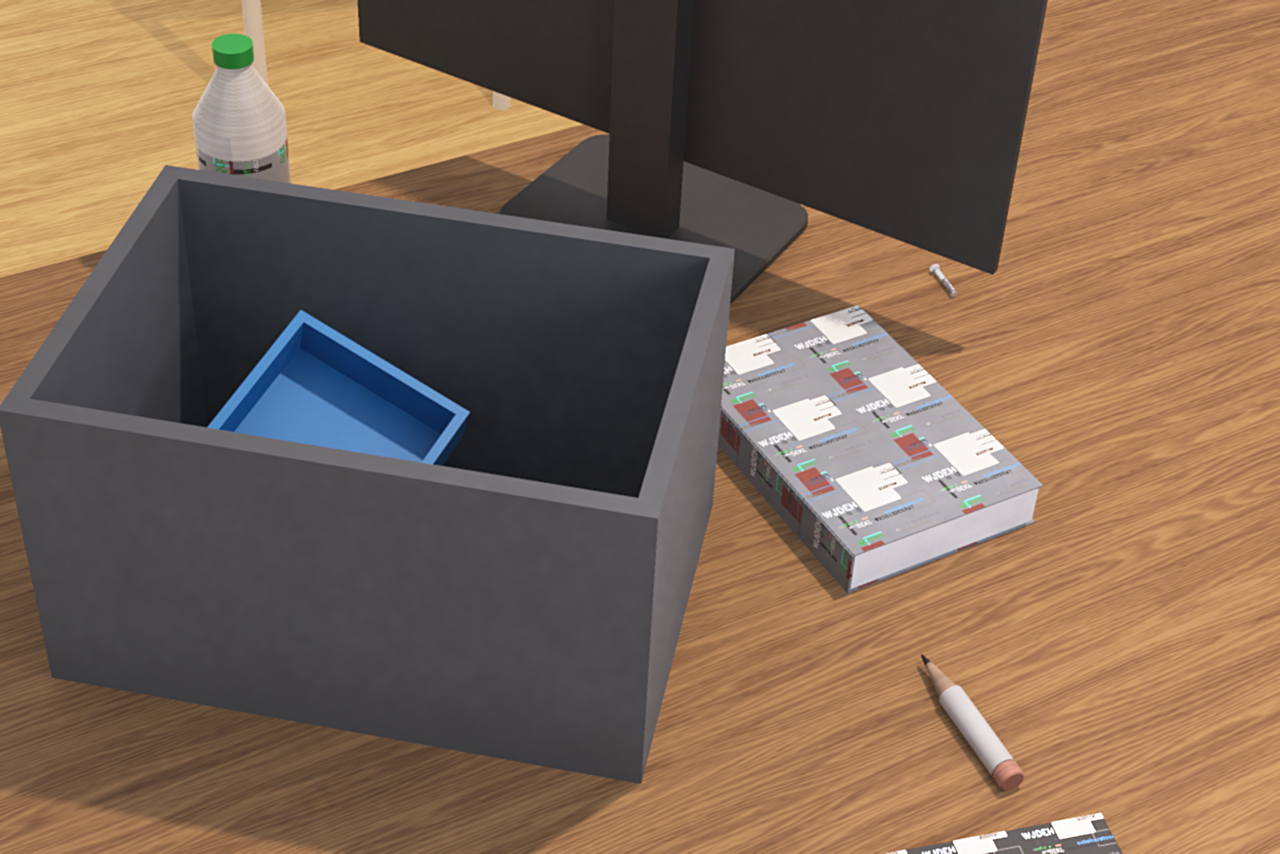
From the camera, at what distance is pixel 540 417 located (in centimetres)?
142.8

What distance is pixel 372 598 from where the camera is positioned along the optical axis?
1.212 metres

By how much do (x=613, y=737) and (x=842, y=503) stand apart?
0.267 metres

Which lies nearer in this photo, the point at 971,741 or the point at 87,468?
the point at 87,468

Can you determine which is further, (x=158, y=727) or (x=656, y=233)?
(x=656, y=233)

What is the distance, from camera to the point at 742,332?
5.316ft

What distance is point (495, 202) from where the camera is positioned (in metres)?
1.743

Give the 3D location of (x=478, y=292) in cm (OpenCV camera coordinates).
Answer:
(-10.6, -8.8, 137.0)

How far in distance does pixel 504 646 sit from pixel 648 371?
0.250m

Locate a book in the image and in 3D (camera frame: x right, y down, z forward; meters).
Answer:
(865, 450), at (0.158, 0.017, 1.464)

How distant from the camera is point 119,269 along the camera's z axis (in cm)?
128.5

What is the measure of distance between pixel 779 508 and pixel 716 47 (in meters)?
0.373

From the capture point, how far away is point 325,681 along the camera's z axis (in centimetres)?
126.7

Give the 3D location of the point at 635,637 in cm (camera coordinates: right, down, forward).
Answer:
(-0.3, 12.0, 119.0)

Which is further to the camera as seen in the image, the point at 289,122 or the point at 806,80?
the point at 289,122

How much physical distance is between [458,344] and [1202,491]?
545mm

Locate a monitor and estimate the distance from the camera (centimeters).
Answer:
(754,112), 160.5 centimeters

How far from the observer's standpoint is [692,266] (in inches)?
52.08

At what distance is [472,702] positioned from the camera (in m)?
1.253
